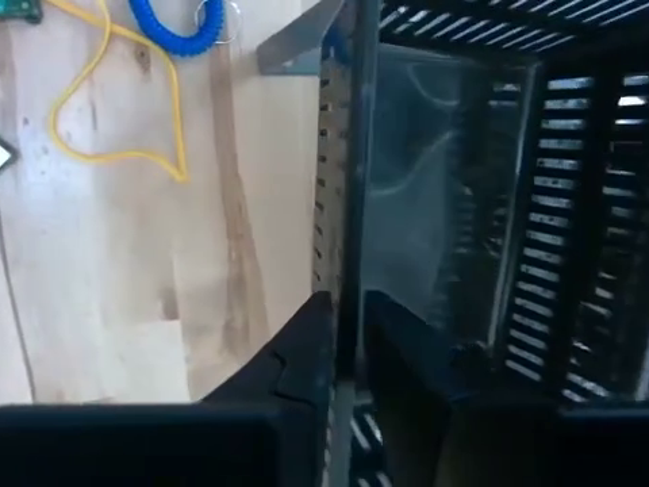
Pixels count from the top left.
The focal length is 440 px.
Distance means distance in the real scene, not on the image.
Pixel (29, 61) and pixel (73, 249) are 10cm apart.
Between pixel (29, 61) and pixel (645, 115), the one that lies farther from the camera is pixel (29, 61).
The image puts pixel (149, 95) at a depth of 24cm.
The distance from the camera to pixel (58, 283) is 24cm.
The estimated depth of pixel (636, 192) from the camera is 16cm.
